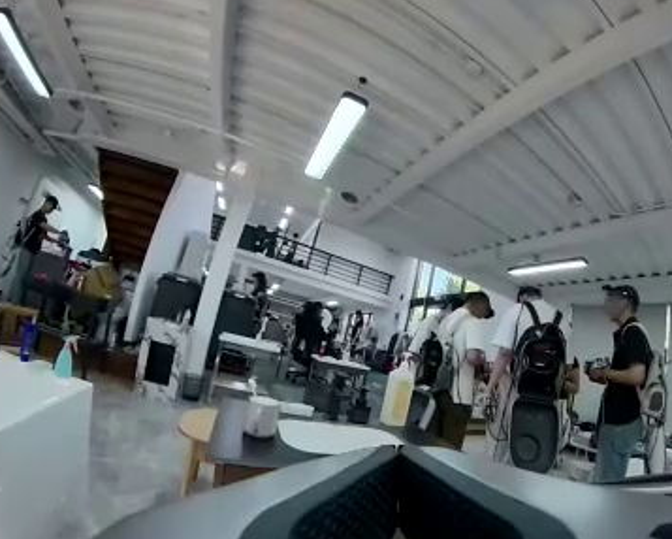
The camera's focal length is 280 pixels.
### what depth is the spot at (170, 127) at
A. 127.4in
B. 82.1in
A

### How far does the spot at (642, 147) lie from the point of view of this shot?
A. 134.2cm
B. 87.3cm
A

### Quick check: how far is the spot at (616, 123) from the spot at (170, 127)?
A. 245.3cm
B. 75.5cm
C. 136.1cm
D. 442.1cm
D

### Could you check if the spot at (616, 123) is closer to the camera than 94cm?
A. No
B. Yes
A

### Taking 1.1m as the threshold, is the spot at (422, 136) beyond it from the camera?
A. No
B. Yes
B

